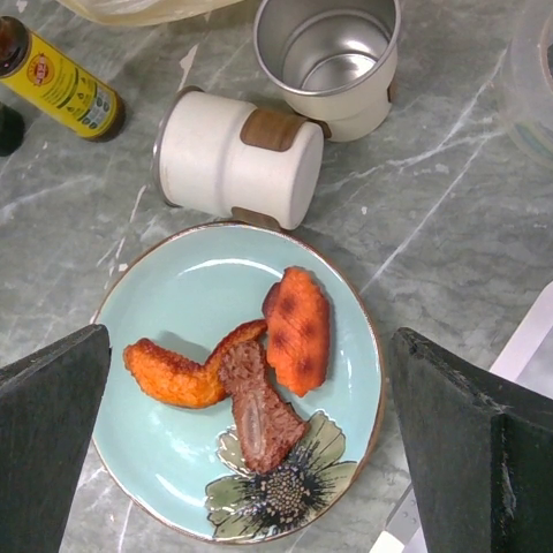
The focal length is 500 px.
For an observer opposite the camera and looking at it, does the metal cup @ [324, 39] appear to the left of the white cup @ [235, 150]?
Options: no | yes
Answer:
yes
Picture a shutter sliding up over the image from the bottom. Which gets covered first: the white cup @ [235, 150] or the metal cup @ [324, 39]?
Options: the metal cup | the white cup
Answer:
the white cup
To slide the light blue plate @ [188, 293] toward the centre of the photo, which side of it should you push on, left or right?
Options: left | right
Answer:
left
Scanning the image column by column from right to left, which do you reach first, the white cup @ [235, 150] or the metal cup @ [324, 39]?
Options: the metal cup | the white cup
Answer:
the metal cup
